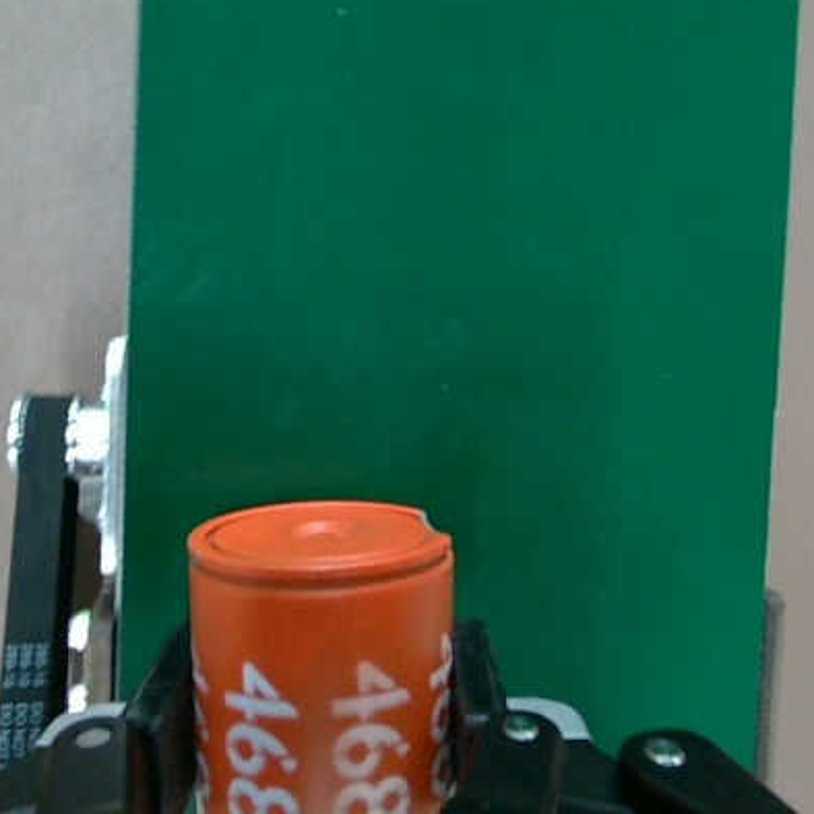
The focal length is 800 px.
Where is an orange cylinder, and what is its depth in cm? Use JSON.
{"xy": [321, 600], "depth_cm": 11.4}
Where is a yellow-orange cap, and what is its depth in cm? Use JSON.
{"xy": [325, 542], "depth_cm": 12.9}
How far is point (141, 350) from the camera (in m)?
0.16
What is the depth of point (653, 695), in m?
0.18
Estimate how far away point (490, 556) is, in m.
0.17
